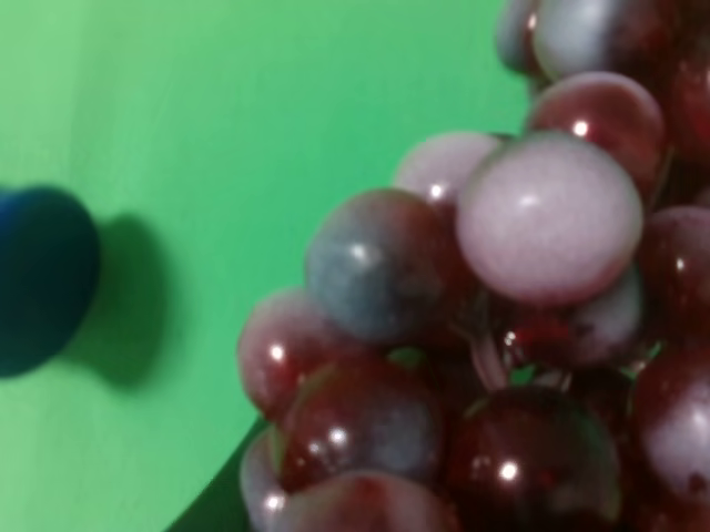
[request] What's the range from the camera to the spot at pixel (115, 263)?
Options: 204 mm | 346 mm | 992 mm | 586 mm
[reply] 204 mm
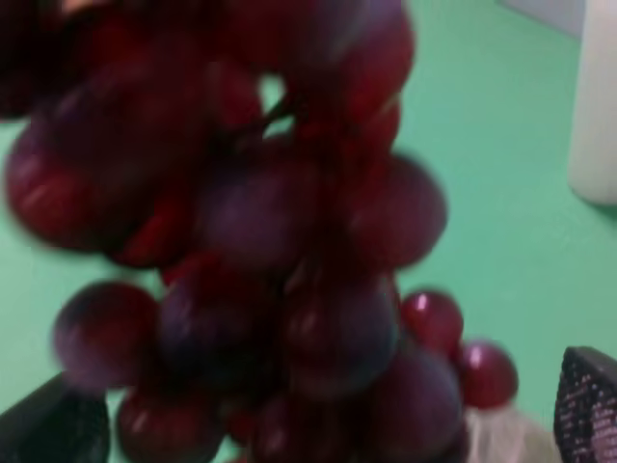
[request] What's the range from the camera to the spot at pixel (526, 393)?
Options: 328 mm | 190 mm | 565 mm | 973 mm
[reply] 328 mm
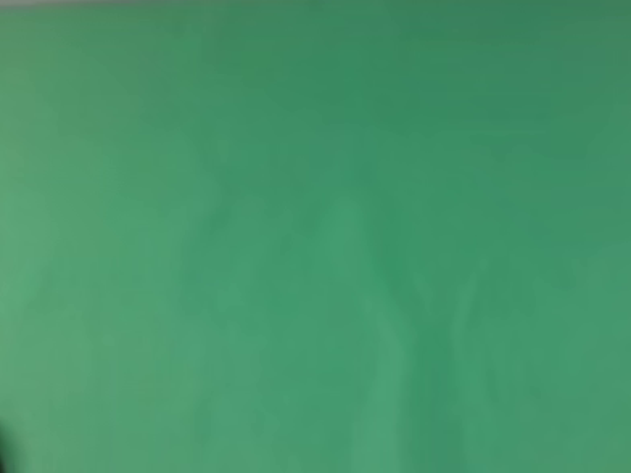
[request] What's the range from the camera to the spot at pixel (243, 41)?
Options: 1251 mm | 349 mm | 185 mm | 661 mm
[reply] 661 mm
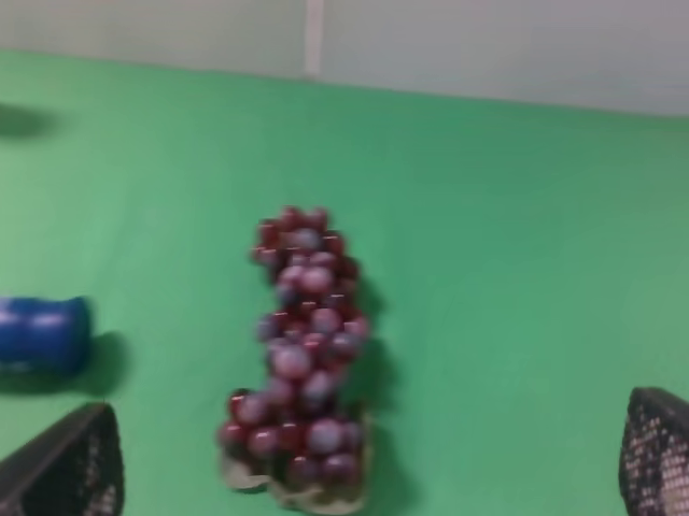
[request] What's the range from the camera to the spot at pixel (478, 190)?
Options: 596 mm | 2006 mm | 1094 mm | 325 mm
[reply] 596 mm
